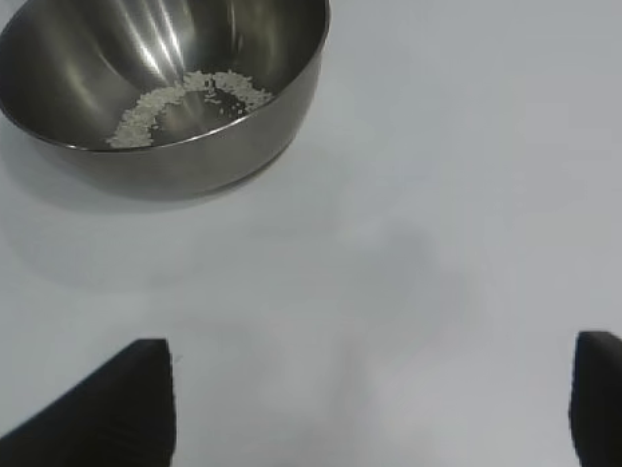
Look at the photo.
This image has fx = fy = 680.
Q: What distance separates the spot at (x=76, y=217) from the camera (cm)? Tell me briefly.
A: The spot at (x=76, y=217) is at a depth of 45.0 cm.
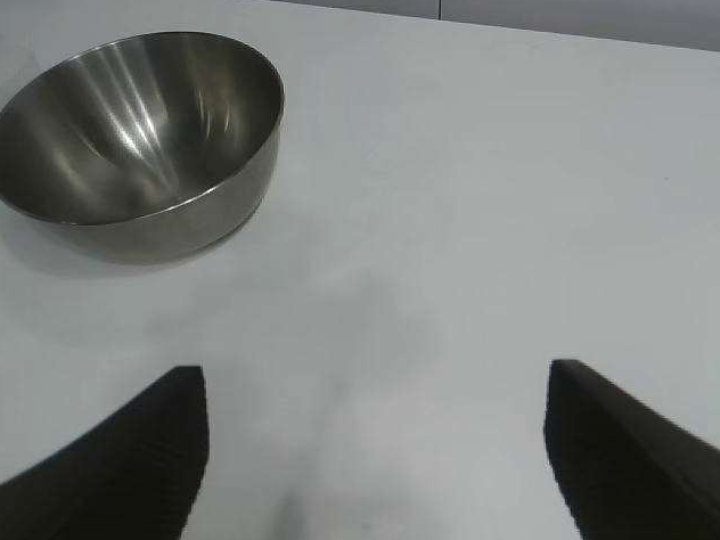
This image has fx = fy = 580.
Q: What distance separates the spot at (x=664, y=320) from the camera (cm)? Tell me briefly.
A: The spot at (x=664, y=320) is at a depth of 39.9 cm.
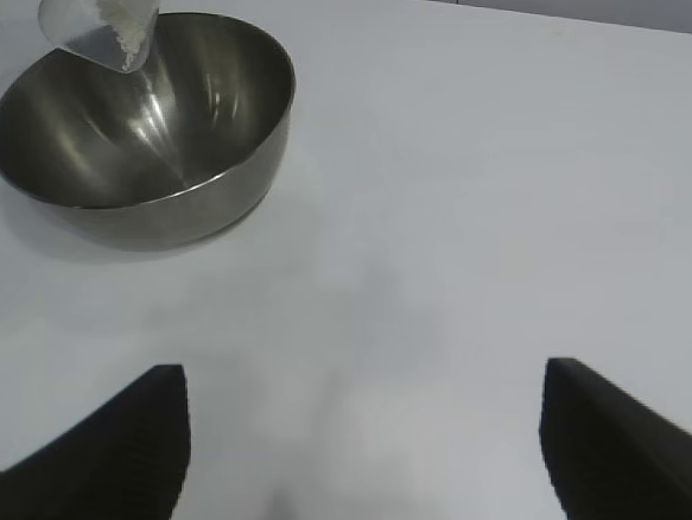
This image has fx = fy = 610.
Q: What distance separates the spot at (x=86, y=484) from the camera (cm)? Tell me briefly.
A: The spot at (x=86, y=484) is at a depth of 8.1 cm.
